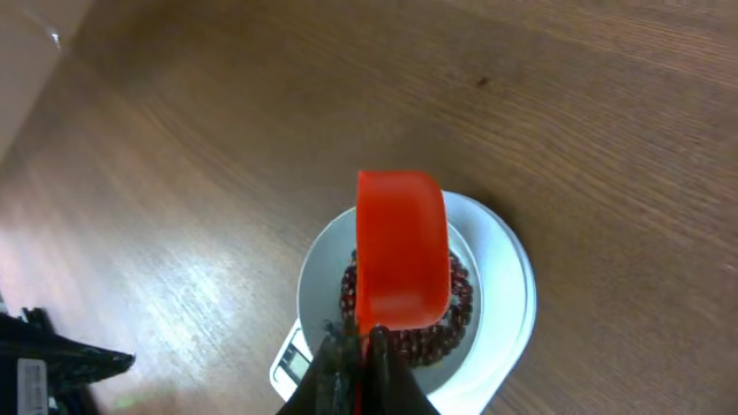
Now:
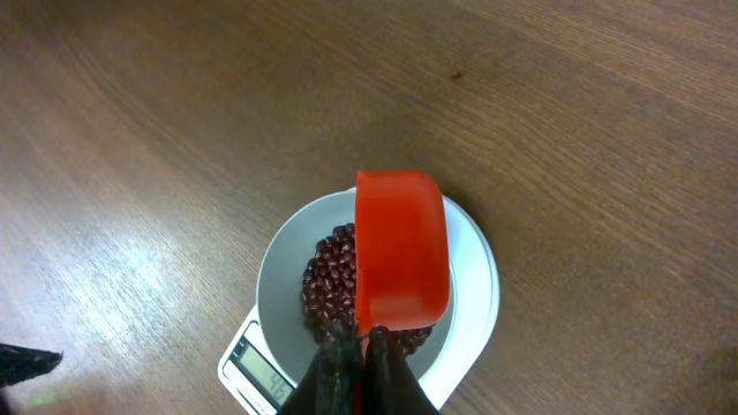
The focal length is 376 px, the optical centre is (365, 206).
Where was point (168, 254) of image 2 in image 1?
[224, 269]
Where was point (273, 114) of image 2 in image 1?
[311, 135]
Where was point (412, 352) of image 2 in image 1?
[446, 353]
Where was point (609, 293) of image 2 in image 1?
[657, 291]
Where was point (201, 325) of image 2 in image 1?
[254, 334]
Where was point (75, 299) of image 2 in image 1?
[148, 313]
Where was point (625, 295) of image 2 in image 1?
[676, 293]
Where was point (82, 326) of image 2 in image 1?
[154, 337]
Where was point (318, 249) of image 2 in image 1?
[354, 257]
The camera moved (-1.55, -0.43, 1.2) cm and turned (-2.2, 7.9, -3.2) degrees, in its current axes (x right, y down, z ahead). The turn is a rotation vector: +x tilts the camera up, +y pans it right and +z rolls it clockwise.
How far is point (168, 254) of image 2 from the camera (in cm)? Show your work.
Match in image 1: (224, 269)
Lens distortion: small
With the camera's turn undone = (224, 269) rotated by (2.2, -7.9, 3.2) degrees = (159, 248)
Disparity in x = 159 - 168 = -9 px, too small to triangulate
Depth by eye: about 36.5 cm
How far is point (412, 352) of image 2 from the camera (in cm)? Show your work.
Match in image 1: (446, 353)
Lens distortion: small
With the camera's turn undone = (446, 353) rotated by (2.2, -7.9, 3.2) degrees = (385, 337)
Disparity in x = 385 - 412 = -27 px
Pixels from centre = 385 - 365 = 20 px
Depth = (focal length * move right - pixels from centre * move ahead) / disparity = (376 * (-1.55) - 20 * 1.2) / (-27) = (-582.8 - 24) / (-27) = -606.8 / (-27) = 22.5 cm
